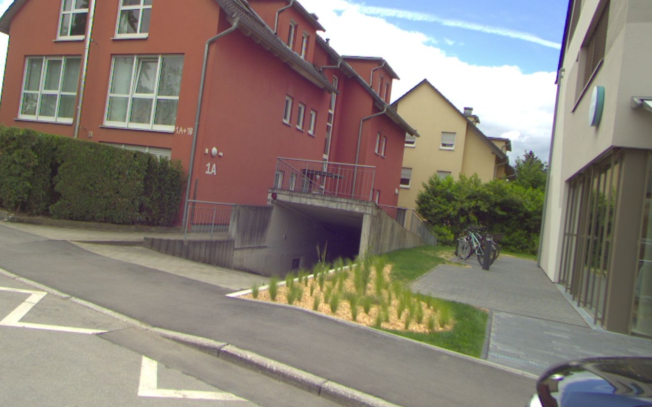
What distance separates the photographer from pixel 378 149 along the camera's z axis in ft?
80.7

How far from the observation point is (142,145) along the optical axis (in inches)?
547

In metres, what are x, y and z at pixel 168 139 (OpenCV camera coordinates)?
(-4.58, -1.80, 13.54)

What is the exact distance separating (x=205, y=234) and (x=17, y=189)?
510 cm

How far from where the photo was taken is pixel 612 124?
7.97m

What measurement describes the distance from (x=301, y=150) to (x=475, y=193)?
13.0 m

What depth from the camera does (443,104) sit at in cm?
3410

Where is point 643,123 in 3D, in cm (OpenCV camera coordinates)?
(462, -114, 756)

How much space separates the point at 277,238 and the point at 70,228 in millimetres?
6389

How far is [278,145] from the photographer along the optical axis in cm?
1733

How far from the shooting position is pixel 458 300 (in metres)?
8.70

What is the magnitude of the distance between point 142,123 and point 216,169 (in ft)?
9.40

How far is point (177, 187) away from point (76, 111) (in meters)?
5.07

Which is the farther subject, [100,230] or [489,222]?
[489,222]

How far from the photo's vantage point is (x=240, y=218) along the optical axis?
12729 millimetres

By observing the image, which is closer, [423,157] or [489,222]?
[489,222]

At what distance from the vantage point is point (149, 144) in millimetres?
13763

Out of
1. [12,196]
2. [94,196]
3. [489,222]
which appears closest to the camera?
[12,196]

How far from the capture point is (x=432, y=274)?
1201 cm

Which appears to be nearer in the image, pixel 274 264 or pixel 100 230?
pixel 100 230

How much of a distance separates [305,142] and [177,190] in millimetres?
7668

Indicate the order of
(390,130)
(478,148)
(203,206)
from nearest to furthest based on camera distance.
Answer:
(203,206) → (390,130) → (478,148)

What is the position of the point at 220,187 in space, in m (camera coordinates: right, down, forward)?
(-3.16, -0.47, 14.19)
